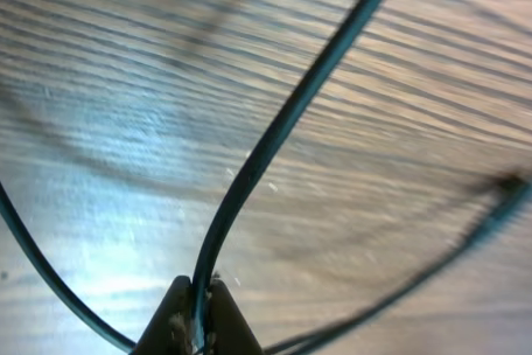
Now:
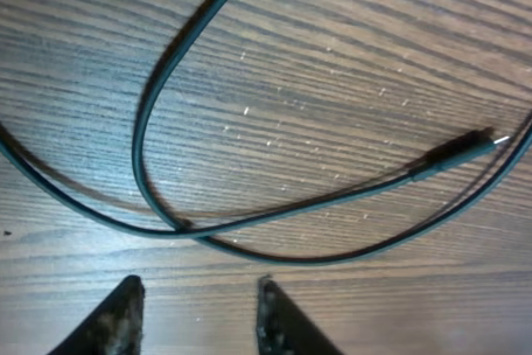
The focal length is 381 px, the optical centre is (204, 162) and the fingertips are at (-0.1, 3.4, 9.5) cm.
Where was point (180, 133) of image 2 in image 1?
[182, 176]
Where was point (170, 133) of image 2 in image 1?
[172, 177]
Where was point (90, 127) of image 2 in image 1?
[91, 173]
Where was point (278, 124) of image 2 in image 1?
[282, 168]
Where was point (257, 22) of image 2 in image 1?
[262, 71]
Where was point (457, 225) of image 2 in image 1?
[465, 265]
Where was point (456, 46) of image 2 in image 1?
[462, 92]
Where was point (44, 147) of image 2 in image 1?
[44, 193]
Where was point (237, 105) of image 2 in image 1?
[241, 150]
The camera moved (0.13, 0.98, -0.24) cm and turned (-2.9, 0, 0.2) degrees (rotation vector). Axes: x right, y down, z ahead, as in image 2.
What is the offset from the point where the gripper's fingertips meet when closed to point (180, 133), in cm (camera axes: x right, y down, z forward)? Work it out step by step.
Same point in image 1: (182, 176)
Lens distortion: small
Without the rotation = (182, 176) rotated by (2.9, 0, -0.2) degrees = (182, 157)
Shift in y = 157 − 133 = 24 px
Pixels from centre = 157 − 162 = -5 px
Depth = (focal length × move down − pixels from centre × move ahead) ÷ shift = (381 × 0.98 − (-5) × (-0.24)) ÷ 24 = (373.38 − 1.2) ÷ 24 = 372.18 ÷ 24 = 15.5 cm
Right of the camera = (x − centre x) × depth ÷ focal length = (180 − 204) × 15.5 ÷ 381 = -1.0 cm
Down from the camera = (y − centre y) × depth ÷ focal length = (133 − 162) × 15.5 ÷ 381 = -1.2 cm
From the fingertips = (right, down, depth) − fingertips = (-1.0, -1.2, 15.5) − (-0.1, 3.4, 9.5) = (-0.9, -4.6, 6.0) cm
Between the fingers? no
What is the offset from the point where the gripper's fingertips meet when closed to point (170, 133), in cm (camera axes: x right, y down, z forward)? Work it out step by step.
Same point in image 1: (172, 177)
Lens distortion: small
Without the rotation = (172, 177) rotated by (2.9, 0, -0.2) degrees = (172, 158)
Shift in y = 158 − 133 = 25 px
Pixels from centre = 158 − 162 = -4 px
Depth = (focal length × move down − pixels from centre × move ahead) ÷ shift = (381 × 0.98 − (-4) × (-0.24)) ÷ 25 = (373.38 − 0.96) ÷ 25 = 372.42 ÷ 25 = 14.9 cm
Right of the camera = (x − centre x) × depth ÷ focal length = (170 − 204) × 14.9 ÷ 381 = -1.3 cm
Down from the camera = (y − centre y) × depth ÷ focal length = (133 − 162) × 14.9 ÷ 381 = -1.1 cm
From the fingertips = (right, down, depth) − fingertips = (-1.3, -1.1, 14.9) − (-0.1, 3.4, 9.5) = (-1.2, -4.5, 5.4) cm
Between the fingers? no
